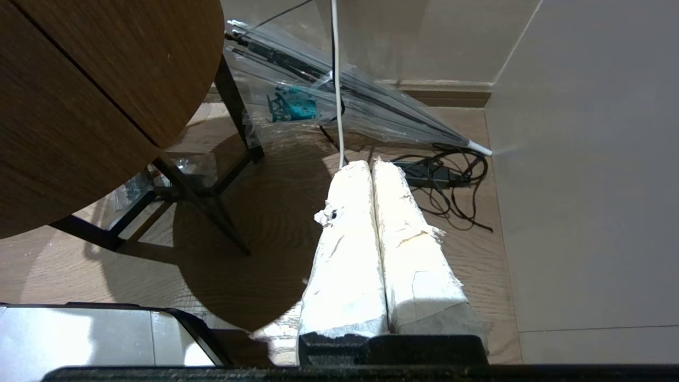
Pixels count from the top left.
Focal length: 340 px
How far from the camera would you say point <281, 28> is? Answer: Looking through the camera, point <281, 28> is about 65.5 centimeters away.
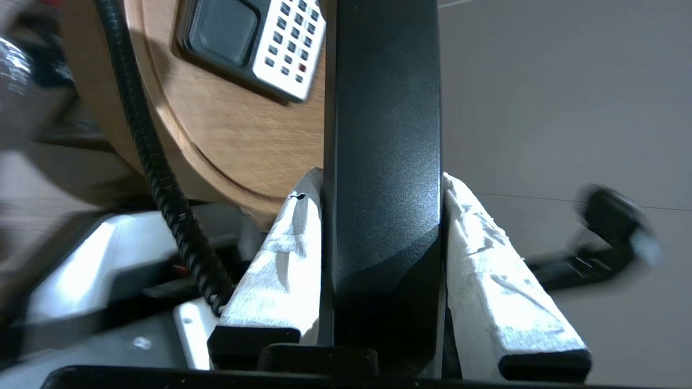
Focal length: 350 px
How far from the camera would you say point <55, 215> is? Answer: Looking through the camera, point <55, 215> is about 73.3 centimeters away.
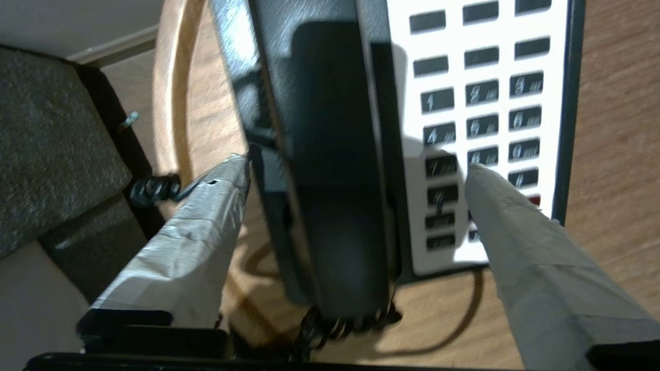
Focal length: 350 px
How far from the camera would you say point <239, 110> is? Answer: Looking through the camera, point <239, 110> is about 15.5 centimeters away.
